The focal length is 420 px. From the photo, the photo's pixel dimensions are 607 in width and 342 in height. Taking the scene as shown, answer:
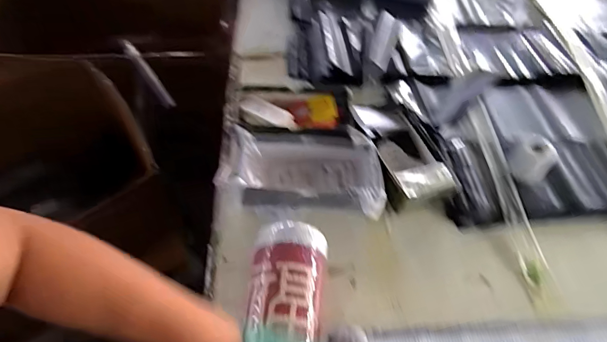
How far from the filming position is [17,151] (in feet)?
3.614

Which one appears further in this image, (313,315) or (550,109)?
(550,109)

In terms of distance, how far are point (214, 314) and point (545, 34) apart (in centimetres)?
95.7

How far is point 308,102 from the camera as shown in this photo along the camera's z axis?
2.632 ft

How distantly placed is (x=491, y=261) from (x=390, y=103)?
34.0cm

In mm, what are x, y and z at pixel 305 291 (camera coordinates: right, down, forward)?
(3, 149, 517)

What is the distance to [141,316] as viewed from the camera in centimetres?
37.7

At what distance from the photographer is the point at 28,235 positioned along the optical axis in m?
0.336

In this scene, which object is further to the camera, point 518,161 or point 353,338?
point 518,161

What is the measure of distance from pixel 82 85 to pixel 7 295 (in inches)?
34.25

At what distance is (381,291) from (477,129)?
34.2 cm

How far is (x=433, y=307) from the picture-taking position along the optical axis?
61.1cm

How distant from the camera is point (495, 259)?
2.167ft

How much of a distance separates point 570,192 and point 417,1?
0.638 metres

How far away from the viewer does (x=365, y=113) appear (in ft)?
2.469

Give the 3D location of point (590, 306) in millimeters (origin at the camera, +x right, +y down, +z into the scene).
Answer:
(413, 194, 603)

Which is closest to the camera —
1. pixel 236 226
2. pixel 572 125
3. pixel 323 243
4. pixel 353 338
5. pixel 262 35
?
pixel 353 338

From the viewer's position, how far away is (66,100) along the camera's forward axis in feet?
3.590

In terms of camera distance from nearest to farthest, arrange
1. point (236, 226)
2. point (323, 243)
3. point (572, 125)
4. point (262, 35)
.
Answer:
1. point (323, 243)
2. point (236, 226)
3. point (572, 125)
4. point (262, 35)

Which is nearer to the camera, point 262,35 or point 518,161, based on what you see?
point 518,161

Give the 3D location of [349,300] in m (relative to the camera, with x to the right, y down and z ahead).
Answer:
(0.065, 0.183, 0.589)

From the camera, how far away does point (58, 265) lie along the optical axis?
350mm

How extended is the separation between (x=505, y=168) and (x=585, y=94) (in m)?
0.329
